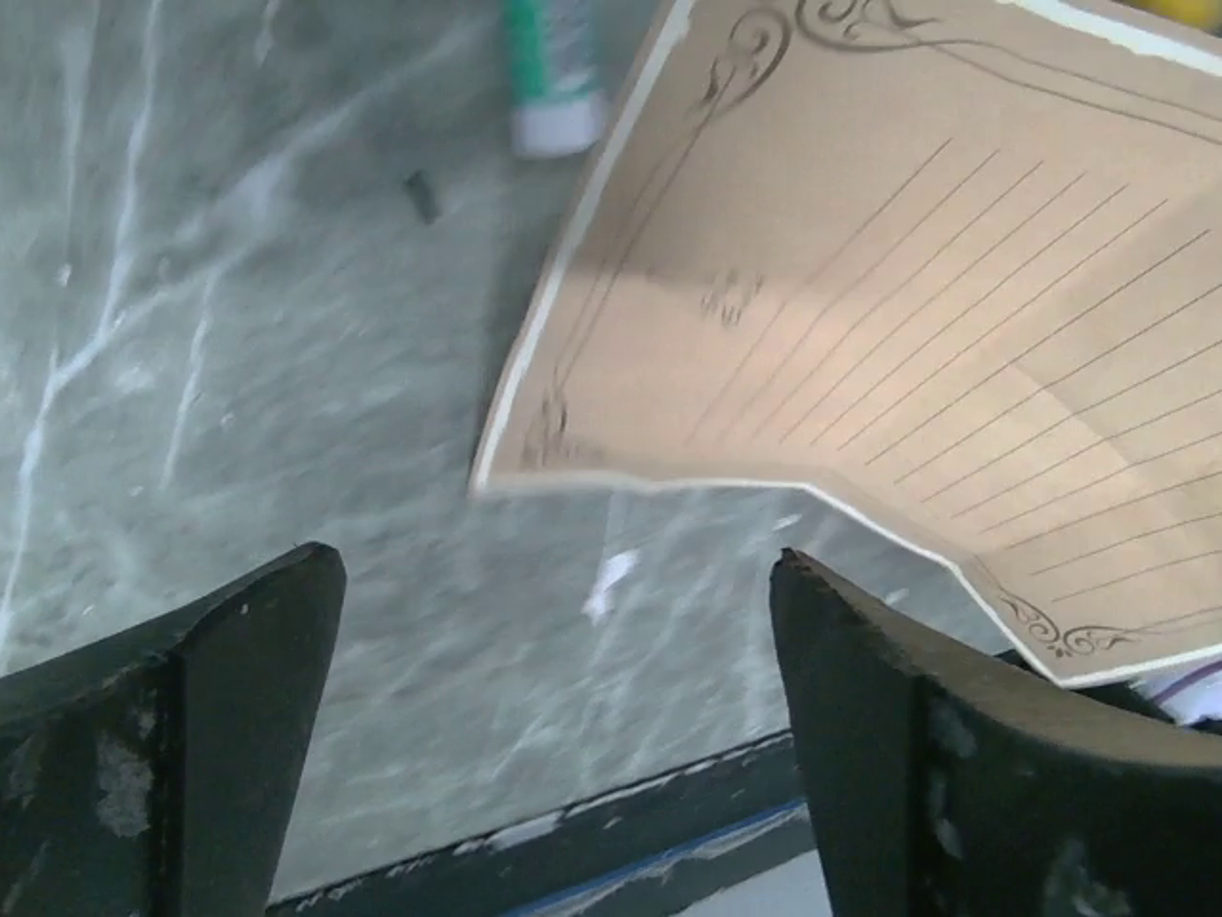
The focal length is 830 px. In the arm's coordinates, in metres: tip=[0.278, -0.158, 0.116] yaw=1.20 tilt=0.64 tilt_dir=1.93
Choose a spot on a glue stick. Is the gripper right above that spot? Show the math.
Glue stick: pixel (550, 42)
Going straight down, the gripper lands at: (384, 372)
Gap right in the picture: about 0.048 m
Gap up in the picture: about 0.083 m
Picture right, in the arm's axes = (cos(yaw), sin(yaw)) = (cos(1.20), sin(1.20)) = (0.362, 0.932)
Picture up, in the arm's axes = (-sin(yaw), cos(yaw)) = (-0.932, 0.362)
Move = gap right * picture right + gap up * picture up = 0.048 * (0.362, 0.932) + 0.083 * (-0.932, 0.362) = (-0.060, 0.075) m
Goal = tip + move = (0.278, -0.158) + (-0.060, 0.075) = (0.218, -0.083) m
Distance to move = sqrt((-0.060)^2 + 0.075^2) = 0.096 m
Lined up (within 0.02 m)? 0.096 >= 0.02, so no
